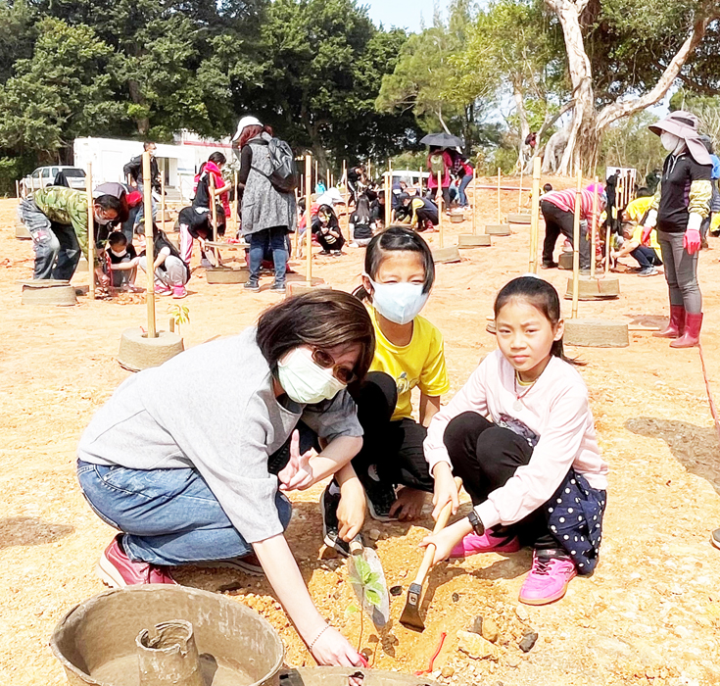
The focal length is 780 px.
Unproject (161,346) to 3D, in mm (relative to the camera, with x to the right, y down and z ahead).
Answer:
(-1137, 20, 4465)

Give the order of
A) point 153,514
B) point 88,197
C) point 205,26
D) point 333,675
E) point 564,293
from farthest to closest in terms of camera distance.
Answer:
point 205,26 > point 564,293 > point 88,197 > point 153,514 > point 333,675

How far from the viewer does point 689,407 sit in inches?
157

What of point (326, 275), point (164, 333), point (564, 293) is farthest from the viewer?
point (326, 275)

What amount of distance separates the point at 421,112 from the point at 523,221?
20.5 m

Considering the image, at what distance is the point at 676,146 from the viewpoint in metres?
4.88

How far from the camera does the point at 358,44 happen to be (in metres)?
35.2

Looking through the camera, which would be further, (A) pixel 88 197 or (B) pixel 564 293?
(B) pixel 564 293

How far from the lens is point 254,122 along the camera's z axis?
7.45 meters

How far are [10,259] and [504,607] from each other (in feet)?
32.9

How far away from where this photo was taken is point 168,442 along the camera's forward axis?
196 centimetres

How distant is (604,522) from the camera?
261cm

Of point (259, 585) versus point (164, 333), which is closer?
point (259, 585)

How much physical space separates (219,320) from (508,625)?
4676 mm

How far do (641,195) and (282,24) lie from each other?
83.9ft

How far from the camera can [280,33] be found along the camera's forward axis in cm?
3288

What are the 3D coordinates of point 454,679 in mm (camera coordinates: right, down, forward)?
(221, 790, 1834)

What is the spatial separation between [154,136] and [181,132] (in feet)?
8.15

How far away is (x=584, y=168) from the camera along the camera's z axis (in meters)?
17.7

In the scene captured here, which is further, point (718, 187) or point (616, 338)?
point (718, 187)

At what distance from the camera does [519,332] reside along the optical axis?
212cm

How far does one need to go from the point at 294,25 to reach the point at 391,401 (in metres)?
33.8

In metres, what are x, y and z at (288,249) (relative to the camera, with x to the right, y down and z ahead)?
(-0.74, -0.97, 8.13)
